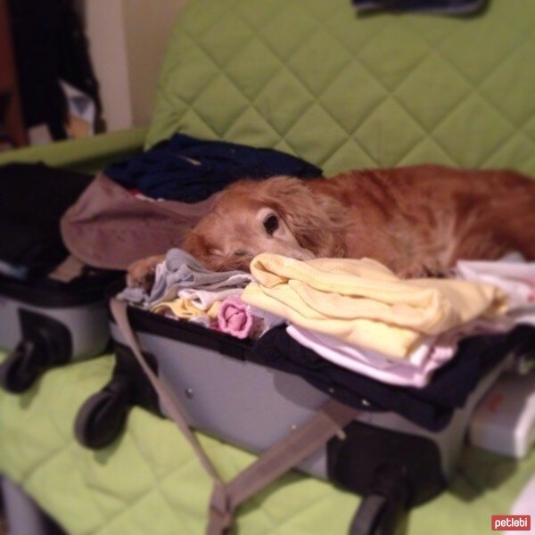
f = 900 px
The depth of the open suitcase at pixel column 279, row 410 is 1146 mm.
The z-distance from the camera to the navy blue folded clothing at pixel column 382, row 393 is 1020 mm.
Between the folded clothes at pixel column 366, row 301 and pixel column 218, row 456, the nearer to the camera turns out to be the folded clothes at pixel column 366, row 301.
Pixel column 468, row 212 is at a depth of 1159 mm.
The z-distance from the camera to pixel column 513, row 117 is 1411 mm.
A straight line from the open suitcase at pixel column 279, row 410 to the navy blue folded clothing at pixel column 382, row 393 would be 175 mm long.
The real-world distance between pixel column 468, row 212 and the folded clothes at pixel column 366, row 301 is approximately 223 mm.
